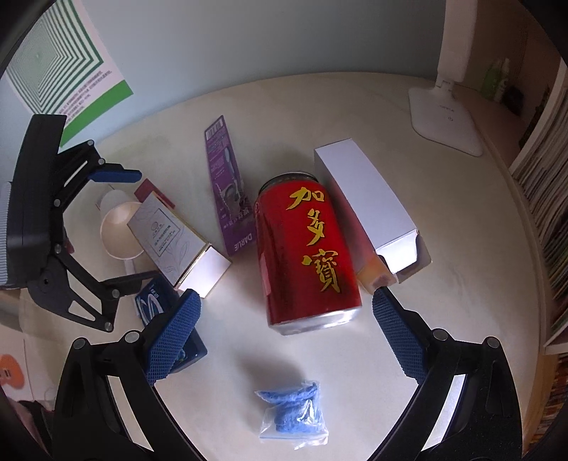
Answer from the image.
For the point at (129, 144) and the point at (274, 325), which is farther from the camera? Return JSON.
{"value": "point at (129, 144)"}
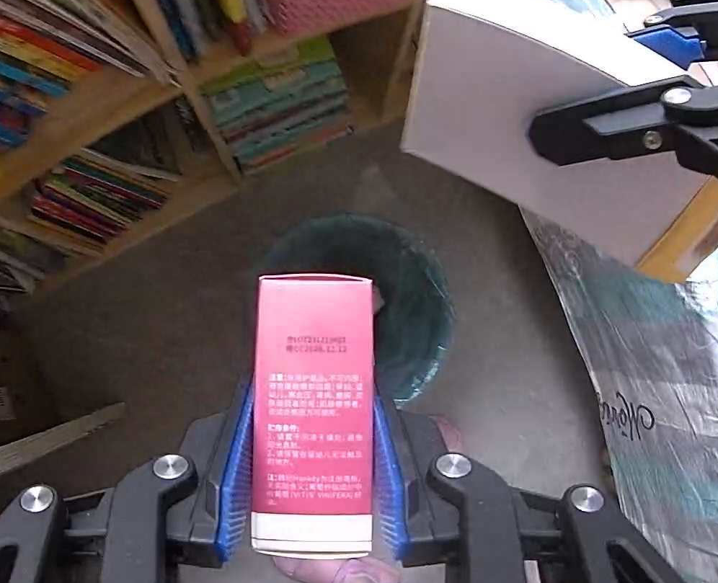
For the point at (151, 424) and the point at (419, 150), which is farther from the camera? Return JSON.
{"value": "point at (151, 424)"}
